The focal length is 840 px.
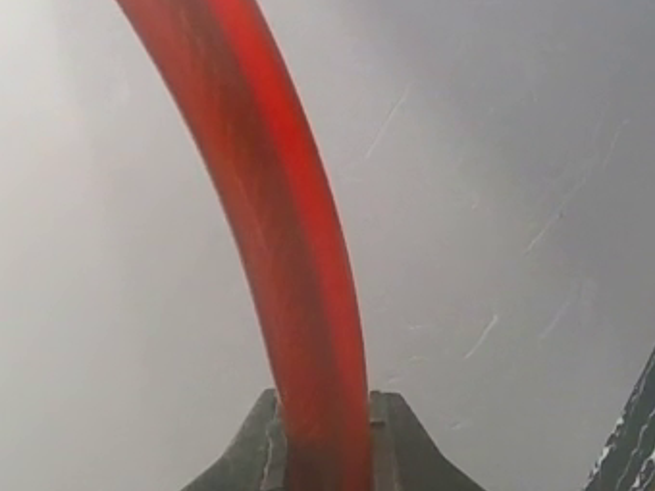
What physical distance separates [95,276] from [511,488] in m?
0.48

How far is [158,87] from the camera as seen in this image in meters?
0.83

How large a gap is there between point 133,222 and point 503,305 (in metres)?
0.38

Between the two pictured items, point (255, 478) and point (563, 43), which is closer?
point (255, 478)

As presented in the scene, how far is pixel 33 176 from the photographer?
0.84 meters

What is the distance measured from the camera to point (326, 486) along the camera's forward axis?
0.349ft

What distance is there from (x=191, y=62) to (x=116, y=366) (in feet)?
2.62

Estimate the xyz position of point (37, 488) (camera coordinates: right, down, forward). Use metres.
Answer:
(-0.301, 0.252, 0.858)

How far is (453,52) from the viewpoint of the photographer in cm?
82.7

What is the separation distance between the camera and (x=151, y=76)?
831 mm

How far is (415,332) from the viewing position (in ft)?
2.77

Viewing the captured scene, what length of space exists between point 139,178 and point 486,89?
1.157ft

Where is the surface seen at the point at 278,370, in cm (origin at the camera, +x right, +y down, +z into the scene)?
(-0.6, 1.6, 10.6)

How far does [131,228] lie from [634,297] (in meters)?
0.51

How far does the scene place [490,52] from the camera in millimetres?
826

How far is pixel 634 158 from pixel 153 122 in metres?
0.48

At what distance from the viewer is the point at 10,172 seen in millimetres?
838

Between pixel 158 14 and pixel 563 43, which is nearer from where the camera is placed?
pixel 158 14

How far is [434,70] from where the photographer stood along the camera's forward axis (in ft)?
2.72

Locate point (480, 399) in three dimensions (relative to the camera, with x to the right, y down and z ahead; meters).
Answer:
(0.158, 0.159, 0.848)

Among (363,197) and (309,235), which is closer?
(309,235)
